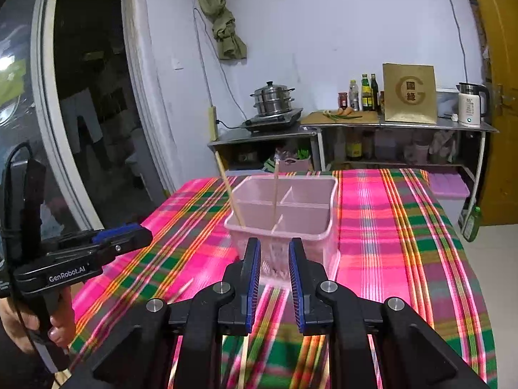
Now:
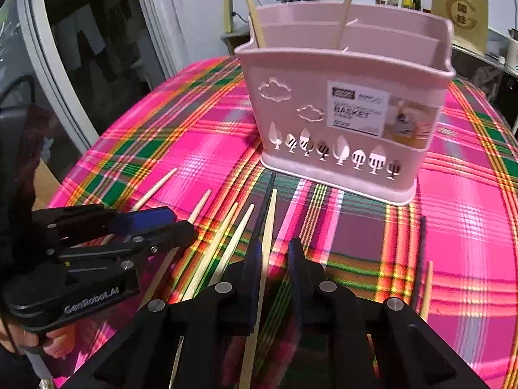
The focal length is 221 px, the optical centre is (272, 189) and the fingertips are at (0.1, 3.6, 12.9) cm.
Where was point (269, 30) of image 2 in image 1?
[243, 206]
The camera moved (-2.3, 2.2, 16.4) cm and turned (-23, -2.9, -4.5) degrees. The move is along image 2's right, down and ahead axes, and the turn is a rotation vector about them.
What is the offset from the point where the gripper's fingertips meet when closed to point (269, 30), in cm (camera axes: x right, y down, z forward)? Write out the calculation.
Match in image 1: (243, 206)
Lens distortion: too large to triangulate
Estimated depth: about 14.4 cm
Right of the camera: about -0.3 cm
Down from the camera: about -12.9 cm
From the fingertips = (right, down, depth) - fingertips = (-0.3, -12.9, 14.4) - (0.1, 3.6, 12.9) = (-0.4, -16.5, 1.5) cm
Would closing now pinch that exact spot? no
